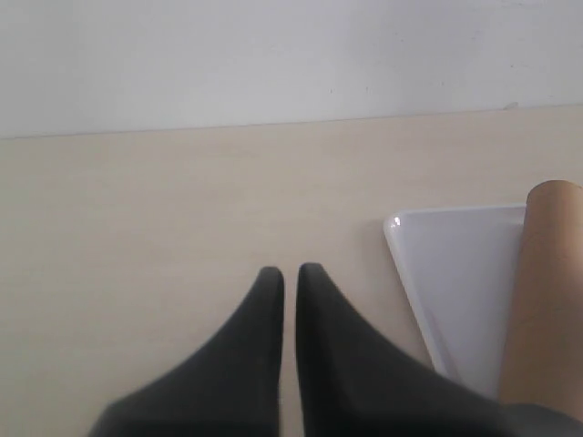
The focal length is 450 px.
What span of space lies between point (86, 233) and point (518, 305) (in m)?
0.392

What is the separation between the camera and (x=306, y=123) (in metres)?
0.668

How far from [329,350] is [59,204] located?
0.504 m

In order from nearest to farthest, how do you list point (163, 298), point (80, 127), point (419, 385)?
point (419, 385) → point (163, 298) → point (80, 127)

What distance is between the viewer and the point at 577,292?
0.296 metres

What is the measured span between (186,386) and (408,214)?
0.406 metres

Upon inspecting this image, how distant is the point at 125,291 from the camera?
1.257 ft

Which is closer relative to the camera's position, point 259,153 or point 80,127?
point 259,153

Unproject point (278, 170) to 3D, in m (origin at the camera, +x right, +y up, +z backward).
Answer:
(-0.014, 0.034, -0.549)

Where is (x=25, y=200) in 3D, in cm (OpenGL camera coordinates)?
(-30.0, -0.3, -51.3)

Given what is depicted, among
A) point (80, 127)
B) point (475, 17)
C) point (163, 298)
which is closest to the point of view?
point (163, 298)

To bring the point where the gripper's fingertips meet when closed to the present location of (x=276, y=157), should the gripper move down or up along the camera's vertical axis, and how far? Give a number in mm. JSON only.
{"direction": "up", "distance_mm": 85}

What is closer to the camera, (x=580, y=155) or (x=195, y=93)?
(x=580, y=155)

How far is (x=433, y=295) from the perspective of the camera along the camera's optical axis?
1.185 feet

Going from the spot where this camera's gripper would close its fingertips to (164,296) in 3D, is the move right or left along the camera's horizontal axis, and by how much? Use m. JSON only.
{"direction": "left", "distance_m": 0.106}

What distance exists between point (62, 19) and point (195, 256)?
378 millimetres

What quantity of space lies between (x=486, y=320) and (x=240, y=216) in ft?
0.817

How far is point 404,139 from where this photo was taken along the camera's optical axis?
0.606 metres

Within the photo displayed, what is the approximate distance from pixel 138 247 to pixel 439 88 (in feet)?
1.549

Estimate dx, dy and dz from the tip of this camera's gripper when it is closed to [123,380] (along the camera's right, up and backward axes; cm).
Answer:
(-11.6, -9.3, -19.0)

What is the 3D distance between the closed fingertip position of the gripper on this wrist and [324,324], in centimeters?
3.6

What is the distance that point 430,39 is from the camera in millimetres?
615

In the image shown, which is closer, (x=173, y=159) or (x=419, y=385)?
(x=419, y=385)

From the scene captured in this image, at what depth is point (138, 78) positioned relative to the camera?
62.1 centimetres

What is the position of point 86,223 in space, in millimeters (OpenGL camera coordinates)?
(-211, -26, -470)

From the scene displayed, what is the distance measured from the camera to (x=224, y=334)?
0.263 feet

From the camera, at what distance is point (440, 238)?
42.0cm
